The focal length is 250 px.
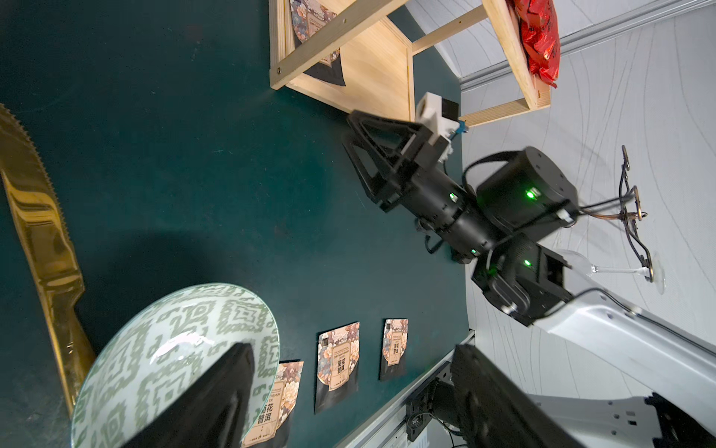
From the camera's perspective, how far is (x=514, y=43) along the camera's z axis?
9.12 inches

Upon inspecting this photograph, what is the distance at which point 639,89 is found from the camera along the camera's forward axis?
56.6 centimetres

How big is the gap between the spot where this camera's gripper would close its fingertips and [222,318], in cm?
16.7

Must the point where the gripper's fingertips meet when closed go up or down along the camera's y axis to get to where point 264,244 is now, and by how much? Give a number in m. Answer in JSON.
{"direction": "up", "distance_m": 0.023}

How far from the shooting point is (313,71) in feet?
0.98

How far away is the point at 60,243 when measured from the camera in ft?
0.52

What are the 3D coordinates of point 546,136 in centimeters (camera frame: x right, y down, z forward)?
(51.5, -20.1, 67.1)

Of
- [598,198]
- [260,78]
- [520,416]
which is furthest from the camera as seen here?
[598,198]

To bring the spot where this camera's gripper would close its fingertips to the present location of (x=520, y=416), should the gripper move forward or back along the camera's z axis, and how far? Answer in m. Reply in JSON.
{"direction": "back", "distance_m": 0.035}

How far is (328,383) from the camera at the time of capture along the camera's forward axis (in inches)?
12.52

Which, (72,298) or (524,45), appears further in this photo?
(524,45)

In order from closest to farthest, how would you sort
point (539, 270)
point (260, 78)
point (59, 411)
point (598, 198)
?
point (59, 411) < point (539, 270) < point (260, 78) < point (598, 198)

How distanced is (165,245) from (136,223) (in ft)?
0.08

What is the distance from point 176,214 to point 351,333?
0.846 ft

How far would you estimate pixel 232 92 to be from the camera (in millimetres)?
247

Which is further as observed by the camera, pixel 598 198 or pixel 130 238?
pixel 598 198

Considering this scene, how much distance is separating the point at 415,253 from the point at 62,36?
50.4 centimetres

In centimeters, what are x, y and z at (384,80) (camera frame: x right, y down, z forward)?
(5.0, -21.2, 41.7)

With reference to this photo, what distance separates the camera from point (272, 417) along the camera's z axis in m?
0.26

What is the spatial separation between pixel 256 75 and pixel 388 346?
0.41 m

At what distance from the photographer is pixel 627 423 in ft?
1.04

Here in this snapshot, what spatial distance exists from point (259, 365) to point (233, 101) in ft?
0.76

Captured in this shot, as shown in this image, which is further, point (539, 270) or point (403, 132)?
point (403, 132)

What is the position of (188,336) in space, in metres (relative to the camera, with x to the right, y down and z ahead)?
(-0.133, 0.090, 0.202)

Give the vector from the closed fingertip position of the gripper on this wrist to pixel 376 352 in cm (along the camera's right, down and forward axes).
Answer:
(3.6, 15.4, 30.6)

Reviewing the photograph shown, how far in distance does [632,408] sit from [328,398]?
396mm

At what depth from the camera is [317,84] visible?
0.30 metres
